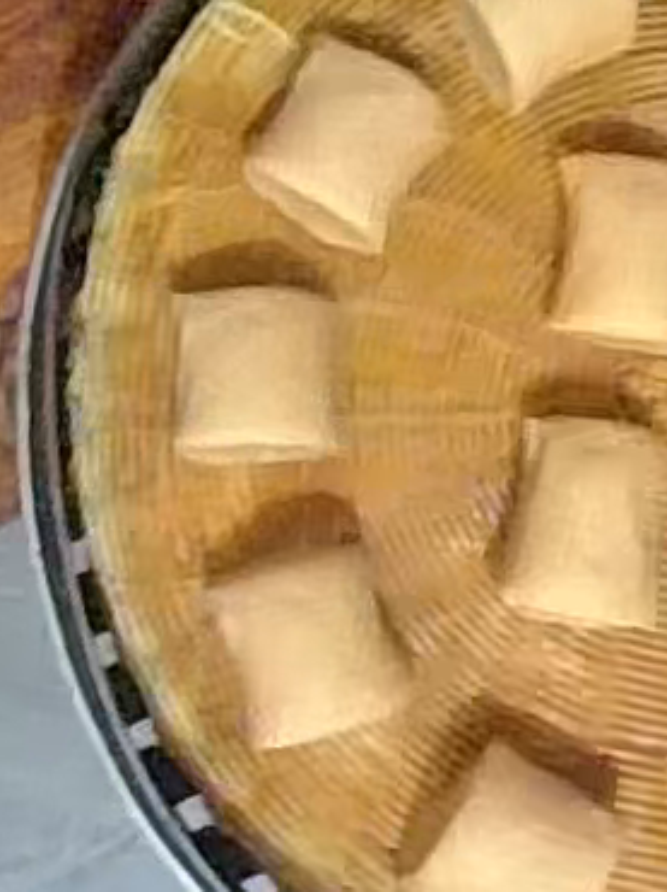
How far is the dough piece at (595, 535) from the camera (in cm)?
52.3
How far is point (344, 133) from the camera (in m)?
0.51
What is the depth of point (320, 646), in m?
0.48
